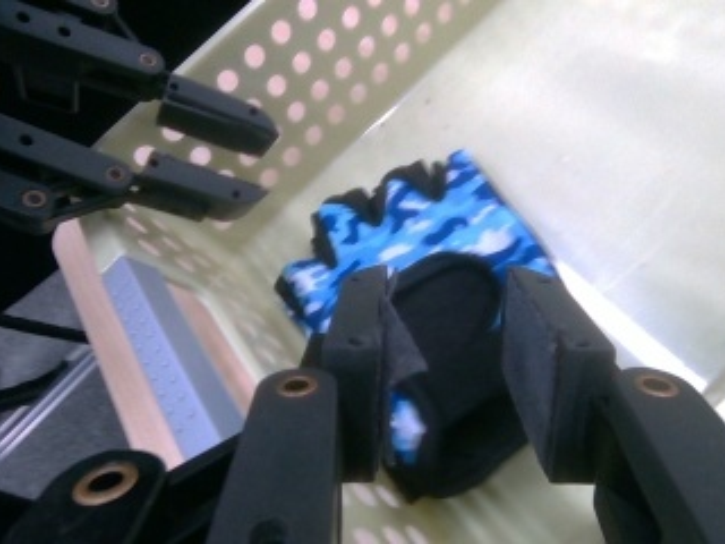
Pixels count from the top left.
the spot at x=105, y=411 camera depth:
1188 millimetres
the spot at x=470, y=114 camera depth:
234 millimetres
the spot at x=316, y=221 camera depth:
209 millimetres
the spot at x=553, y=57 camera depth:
227 millimetres
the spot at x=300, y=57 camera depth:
220 millimetres
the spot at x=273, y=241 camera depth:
251 millimetres
